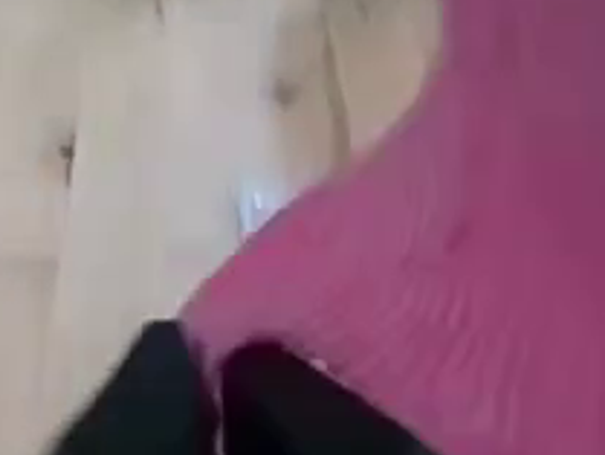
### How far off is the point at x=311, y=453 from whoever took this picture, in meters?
0.073

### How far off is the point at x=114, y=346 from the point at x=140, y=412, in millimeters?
276

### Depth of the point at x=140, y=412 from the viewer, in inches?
3.1

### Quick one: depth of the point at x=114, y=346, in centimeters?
34.6

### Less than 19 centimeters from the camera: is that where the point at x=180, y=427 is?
Yes.

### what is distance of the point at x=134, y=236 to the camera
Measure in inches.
15.4

